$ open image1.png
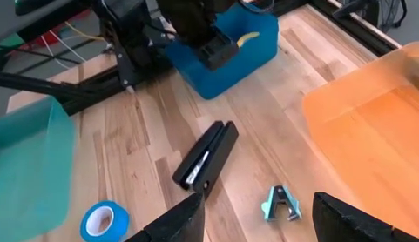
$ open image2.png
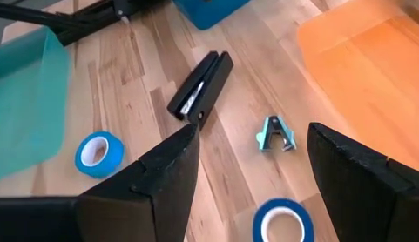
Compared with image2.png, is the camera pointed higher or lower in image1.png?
higher
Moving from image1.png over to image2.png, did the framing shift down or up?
down
